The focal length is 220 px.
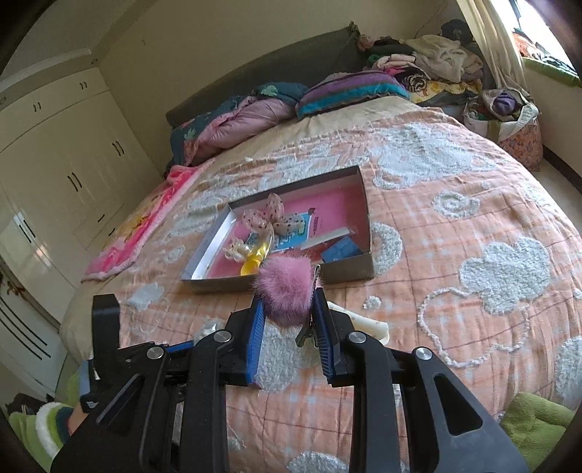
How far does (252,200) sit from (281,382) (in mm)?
374

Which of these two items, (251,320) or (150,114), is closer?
(251,320)

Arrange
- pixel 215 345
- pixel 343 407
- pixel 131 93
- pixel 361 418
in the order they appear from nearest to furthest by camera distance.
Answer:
pixel 361 418 < pixel 215 345 < pixel 343 407 < pixel 131 93

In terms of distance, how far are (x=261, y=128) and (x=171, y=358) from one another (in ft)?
4.691

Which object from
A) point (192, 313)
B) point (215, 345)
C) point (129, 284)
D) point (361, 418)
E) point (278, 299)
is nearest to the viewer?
point (361, 418)

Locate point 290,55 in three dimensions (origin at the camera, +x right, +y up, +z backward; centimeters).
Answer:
(0.9, 165.0, -150.2)

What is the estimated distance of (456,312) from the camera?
0.168 meters

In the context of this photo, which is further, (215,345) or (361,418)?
(215,345)

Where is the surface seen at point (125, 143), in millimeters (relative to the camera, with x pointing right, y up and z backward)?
(-2122, 1237, -2119)

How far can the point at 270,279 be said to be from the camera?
10.9 cm

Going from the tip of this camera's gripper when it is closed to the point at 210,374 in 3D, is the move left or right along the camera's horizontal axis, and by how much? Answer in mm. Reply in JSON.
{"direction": "left", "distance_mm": 25}

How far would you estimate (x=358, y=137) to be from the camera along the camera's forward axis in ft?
1.958

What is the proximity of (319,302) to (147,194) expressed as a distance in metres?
3.055

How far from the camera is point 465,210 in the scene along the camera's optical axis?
24.1 centimetres

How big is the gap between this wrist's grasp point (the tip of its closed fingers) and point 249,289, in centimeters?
18.8

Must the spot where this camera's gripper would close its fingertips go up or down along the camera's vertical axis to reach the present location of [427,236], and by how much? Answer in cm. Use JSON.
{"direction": "up", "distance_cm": 4.0}

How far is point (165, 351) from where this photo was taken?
0.065 meters

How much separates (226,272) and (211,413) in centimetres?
33.7

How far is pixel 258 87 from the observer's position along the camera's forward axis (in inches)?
48.37

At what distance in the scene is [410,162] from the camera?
1.274 feet

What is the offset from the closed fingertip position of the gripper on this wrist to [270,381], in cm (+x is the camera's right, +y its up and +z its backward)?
(-2.1, -11.6, -7.5)

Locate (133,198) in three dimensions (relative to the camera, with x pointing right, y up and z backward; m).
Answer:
(-1.924, 0.505, -2.240)

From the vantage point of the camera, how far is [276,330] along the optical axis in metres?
0.251

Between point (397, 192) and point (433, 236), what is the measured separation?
11.8cm

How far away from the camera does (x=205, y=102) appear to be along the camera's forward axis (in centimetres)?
186.1

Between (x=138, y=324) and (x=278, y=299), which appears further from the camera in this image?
(x=138, y=324)

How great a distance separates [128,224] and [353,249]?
1.386m
